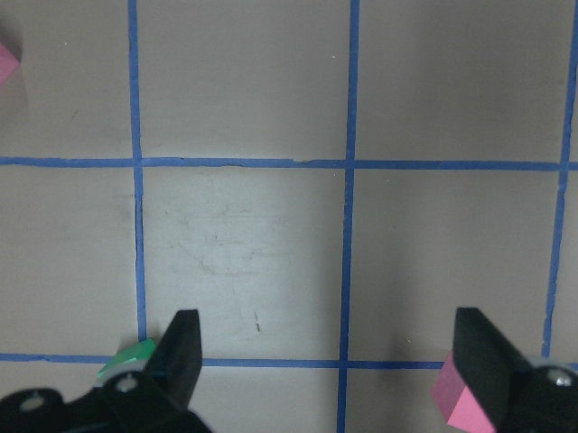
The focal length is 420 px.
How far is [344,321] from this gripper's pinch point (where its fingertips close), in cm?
35.1

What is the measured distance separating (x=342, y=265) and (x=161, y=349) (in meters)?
0.382

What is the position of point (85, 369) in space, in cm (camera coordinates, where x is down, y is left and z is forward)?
(18.6, 25.4, 50.7)

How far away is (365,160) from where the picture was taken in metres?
0.471

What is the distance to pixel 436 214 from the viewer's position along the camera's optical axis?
47.8 centimetres

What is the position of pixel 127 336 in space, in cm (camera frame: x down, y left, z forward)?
(14.4, 20.0, 50.2)

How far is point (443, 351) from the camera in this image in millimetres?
499

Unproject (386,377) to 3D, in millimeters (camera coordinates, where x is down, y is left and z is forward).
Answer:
(194, -108, 504)

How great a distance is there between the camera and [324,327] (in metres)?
0.497

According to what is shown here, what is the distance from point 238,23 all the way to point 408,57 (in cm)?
18.7

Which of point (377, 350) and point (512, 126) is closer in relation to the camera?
point (512, 126)

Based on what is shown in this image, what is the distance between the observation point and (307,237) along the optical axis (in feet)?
1.586

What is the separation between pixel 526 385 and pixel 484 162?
41.2 cm

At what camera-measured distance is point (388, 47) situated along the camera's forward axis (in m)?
0.455

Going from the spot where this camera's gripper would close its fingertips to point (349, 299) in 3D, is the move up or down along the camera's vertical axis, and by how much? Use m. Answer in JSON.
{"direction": "down", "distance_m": 0.060}

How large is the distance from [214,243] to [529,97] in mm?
384

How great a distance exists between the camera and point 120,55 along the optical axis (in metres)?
0.459

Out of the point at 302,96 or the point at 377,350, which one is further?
the point at 377,350

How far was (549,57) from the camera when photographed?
1.489ft

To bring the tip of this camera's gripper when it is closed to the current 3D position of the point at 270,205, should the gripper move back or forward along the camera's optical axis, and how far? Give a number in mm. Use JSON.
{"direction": "forward", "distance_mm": 320}

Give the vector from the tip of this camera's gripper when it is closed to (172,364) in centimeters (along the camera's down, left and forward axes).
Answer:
(0.1, 4.4, -4.7)

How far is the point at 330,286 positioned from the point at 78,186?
12.21 inches

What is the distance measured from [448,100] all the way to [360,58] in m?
0.106

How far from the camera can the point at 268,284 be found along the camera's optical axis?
0.491 meters
